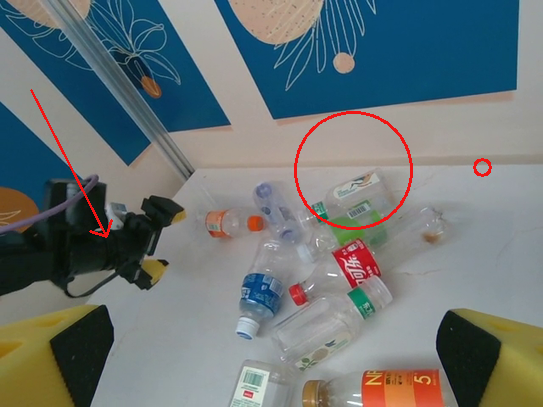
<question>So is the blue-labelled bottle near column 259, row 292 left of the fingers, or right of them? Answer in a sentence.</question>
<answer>The blue-labelled bottle near column 259, row 292 lies to the gripper's left.</answer>
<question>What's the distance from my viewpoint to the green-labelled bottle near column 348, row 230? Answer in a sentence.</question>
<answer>The green-labelled bottle near column 348, row 230 is at a depth of 50.2 centimeters.</answer>
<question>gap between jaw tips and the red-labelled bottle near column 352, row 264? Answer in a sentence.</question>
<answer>From the fingertips, the distance to the red-labelled bottle near column 352, row 264 comes to 38.0 centimeters.</answer>
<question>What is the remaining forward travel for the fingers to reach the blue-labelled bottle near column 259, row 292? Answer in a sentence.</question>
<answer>The forward offset of the blue-labelled bottle near column 259, row 292 from the gripper's fingertips along the approach axis is 30.7 centimeters.</answer>
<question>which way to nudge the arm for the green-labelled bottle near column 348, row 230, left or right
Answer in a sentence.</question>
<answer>With respect to the fingers, the green-labelled bottle near column 348, row 230 is located on the right.</answer>
